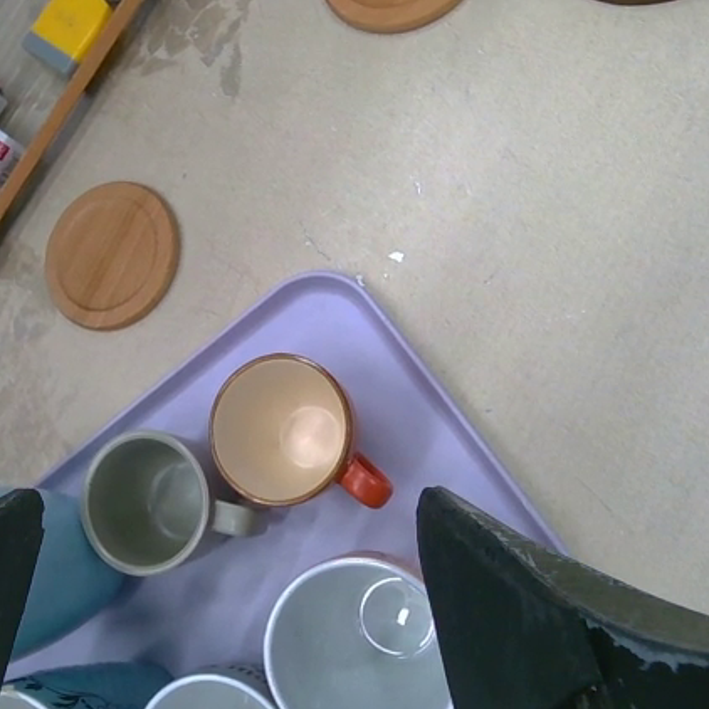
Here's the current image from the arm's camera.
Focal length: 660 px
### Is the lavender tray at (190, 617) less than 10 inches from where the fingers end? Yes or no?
Yes

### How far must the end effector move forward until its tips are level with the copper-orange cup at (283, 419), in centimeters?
12.5 centimeters

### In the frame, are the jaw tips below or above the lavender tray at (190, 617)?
Above

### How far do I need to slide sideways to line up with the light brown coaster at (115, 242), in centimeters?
Left: 7.8 centimeters

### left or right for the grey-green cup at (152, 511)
Left

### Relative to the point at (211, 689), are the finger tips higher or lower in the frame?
Higher

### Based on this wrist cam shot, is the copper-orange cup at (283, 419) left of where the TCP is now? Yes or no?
No

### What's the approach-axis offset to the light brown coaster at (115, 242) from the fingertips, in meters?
0.245 meters

